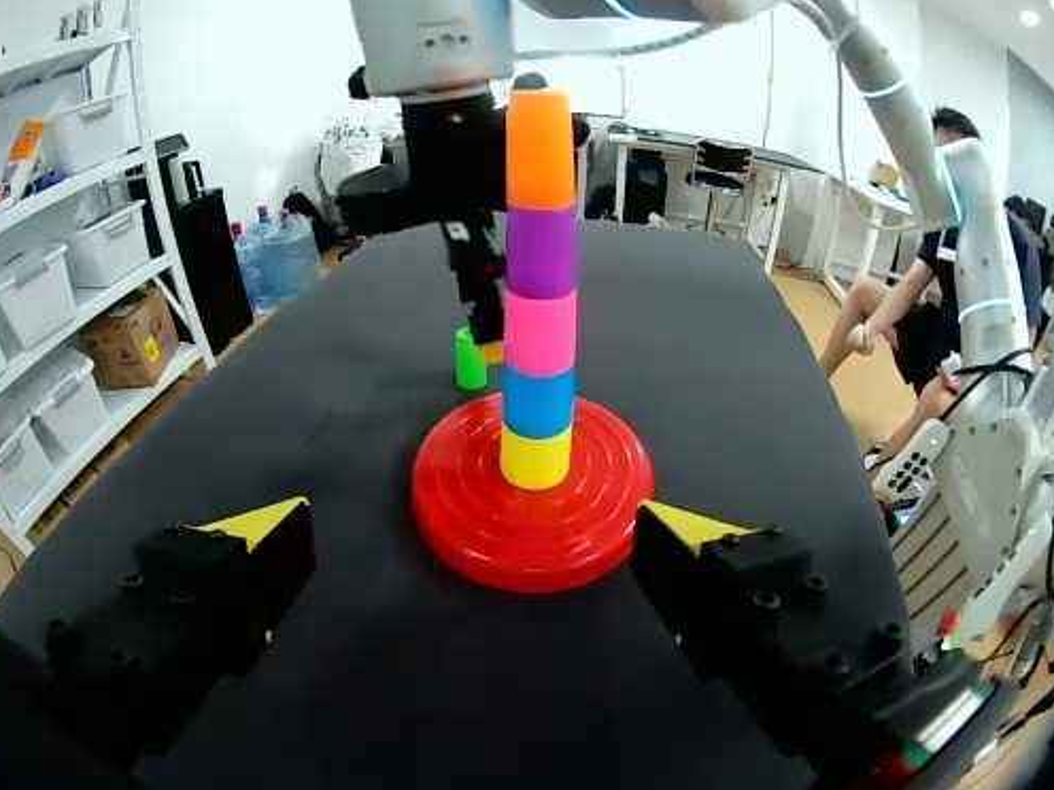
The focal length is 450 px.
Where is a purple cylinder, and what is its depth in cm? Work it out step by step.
Location: (542, 236)
Opposite edges: (541, 211), (541, 298)
Size in the image = 298 - 211 = 87 px
Physical size ≈ 4.1 cm
Depth = focal length · physical size / size in the image = 450 · 4.1 / 87 = 21.2 cm
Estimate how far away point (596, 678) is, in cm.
18.8
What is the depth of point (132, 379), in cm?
128.2
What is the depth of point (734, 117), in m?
2.22
